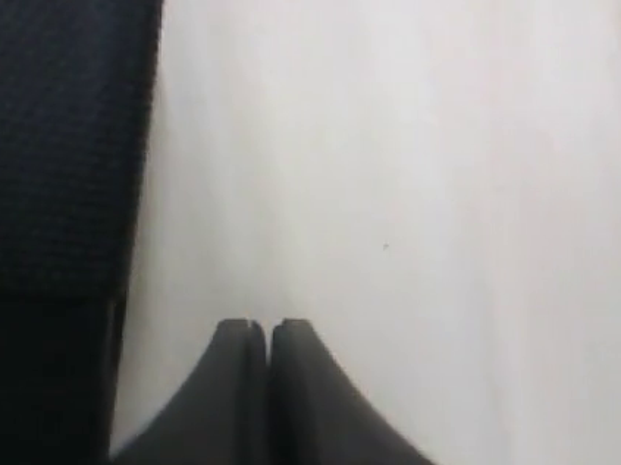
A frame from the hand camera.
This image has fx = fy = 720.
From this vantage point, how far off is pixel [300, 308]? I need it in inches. 6.9
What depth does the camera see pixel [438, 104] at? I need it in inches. 7.3
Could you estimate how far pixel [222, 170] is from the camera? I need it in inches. 6.5
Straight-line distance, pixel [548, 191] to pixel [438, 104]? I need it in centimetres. 4.1
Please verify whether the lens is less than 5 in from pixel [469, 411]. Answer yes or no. no
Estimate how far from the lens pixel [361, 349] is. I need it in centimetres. 18.1
